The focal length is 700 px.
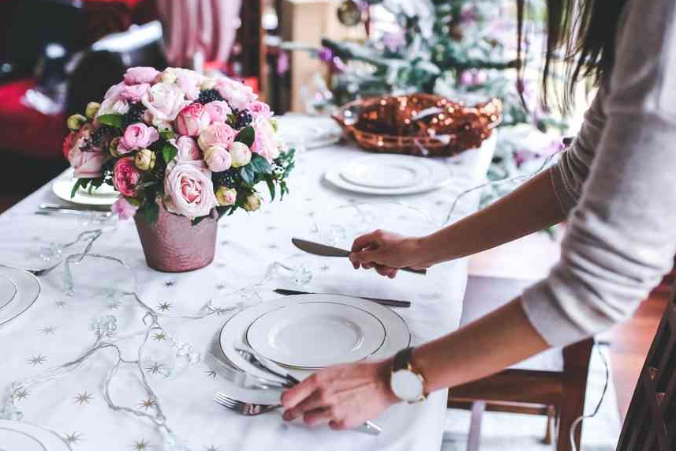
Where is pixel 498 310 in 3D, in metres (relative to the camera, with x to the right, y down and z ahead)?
(0.16, 0.08, 0.68)

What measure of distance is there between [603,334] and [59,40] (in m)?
3.14

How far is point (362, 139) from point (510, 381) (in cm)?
62

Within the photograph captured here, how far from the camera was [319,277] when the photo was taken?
103cm

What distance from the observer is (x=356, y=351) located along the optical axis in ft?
2.66

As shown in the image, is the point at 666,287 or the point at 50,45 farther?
the point at 50,45

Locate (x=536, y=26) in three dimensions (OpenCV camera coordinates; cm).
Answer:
(94, -94, 334)

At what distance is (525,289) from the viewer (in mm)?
648

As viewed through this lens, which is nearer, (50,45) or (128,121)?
(128,121)

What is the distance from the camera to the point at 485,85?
8.74 feet

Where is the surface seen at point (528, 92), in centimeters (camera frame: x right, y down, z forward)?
(73, -50, 268)

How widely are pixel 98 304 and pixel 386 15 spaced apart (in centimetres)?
250

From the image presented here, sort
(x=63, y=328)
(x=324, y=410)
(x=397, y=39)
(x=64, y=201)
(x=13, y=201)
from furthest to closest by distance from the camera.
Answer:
(x=13, y=201), (x=397, y=39), (x=64, y=201), (x=63, y=328), (x=324, y=410)

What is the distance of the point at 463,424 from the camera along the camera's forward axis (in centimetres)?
197

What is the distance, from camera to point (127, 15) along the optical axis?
384 centimetres

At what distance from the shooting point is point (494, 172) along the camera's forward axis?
104 inches

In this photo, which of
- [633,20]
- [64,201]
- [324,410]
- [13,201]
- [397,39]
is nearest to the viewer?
[633,20]

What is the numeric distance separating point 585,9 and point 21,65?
3.77 m

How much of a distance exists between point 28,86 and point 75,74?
0.61m

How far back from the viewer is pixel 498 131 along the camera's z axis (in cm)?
263

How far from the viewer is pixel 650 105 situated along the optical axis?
0.54 meters

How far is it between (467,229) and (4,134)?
301 centimetres
